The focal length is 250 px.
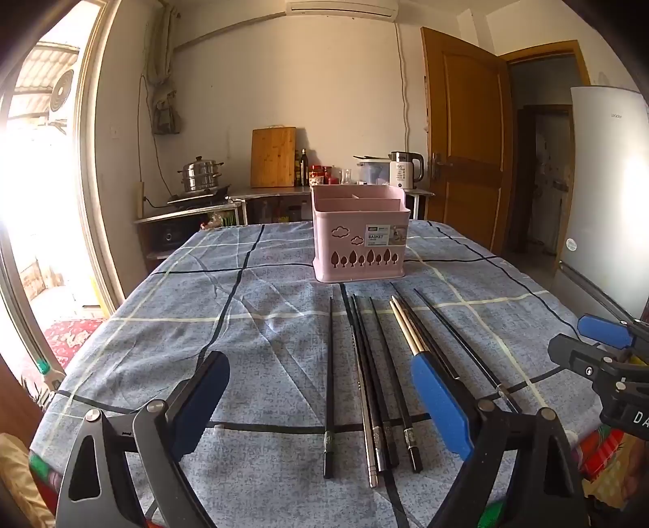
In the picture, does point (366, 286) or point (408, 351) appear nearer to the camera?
point (408, 351)

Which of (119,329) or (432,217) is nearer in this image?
(119,329)

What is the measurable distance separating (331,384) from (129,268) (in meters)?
1.55

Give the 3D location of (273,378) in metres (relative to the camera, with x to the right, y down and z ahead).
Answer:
(-0.044, 0.087, 0.217)

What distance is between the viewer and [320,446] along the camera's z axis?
0.16 meters

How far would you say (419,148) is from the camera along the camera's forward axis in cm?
160.7

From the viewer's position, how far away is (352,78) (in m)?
1.34

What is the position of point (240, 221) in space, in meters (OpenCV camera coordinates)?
(-0.460, -0.355, 1.330)

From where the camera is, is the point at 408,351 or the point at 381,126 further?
the point at 381,126

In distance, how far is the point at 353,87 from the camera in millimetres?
1375

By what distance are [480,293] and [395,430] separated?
10.78 inches

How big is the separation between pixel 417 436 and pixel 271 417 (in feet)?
0.39

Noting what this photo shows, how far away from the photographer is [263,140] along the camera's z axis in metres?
1.49

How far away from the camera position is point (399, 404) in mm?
185

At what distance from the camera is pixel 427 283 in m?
0.37

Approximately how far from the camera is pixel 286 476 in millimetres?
132

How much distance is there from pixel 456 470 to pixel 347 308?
0.23 metres

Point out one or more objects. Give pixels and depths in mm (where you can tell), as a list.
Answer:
- pink divided utensil basket (359, 235): 363 mm
- counter (276, 193): 1352 mm
- fridge (609, 190)
- blue checked tablecloth (259, 293): 353 mm
